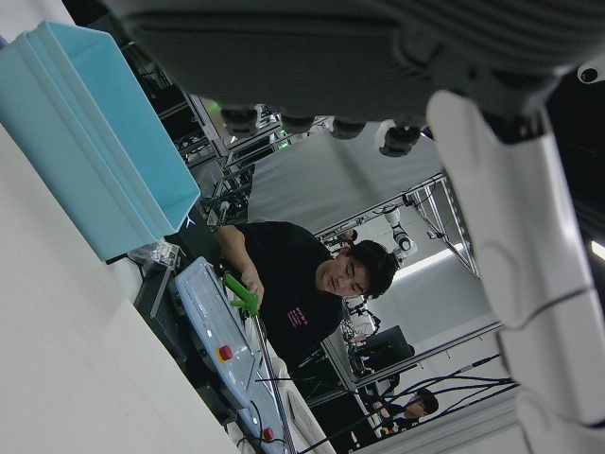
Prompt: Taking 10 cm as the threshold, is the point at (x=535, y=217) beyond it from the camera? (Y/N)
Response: N

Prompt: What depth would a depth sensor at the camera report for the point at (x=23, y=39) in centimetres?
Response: 54.5 cm

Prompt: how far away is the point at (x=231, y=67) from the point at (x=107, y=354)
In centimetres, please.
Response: 58.2 cm

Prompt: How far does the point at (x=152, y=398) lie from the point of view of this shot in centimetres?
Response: 62.3 cm

